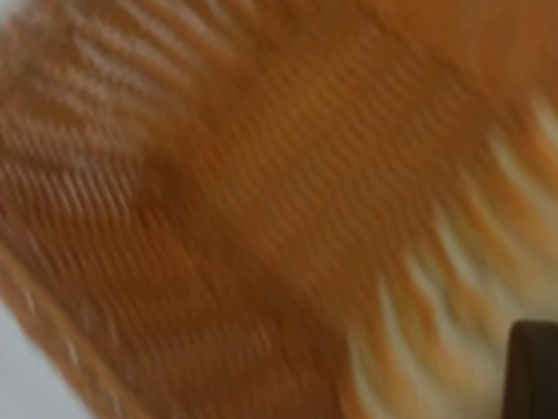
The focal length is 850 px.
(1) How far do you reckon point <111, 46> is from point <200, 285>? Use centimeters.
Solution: Best guess: 10 centimeters.
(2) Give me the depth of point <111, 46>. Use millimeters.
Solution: Roughly 338 millimeters.
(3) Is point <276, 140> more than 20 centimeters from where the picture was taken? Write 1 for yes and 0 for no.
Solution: 1
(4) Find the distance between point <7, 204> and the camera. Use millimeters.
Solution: Around 319 millimeters.
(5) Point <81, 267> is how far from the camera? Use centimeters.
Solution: Its depth is about 32 centimeters.
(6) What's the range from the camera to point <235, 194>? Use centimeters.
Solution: Roughly 37 centimeters.
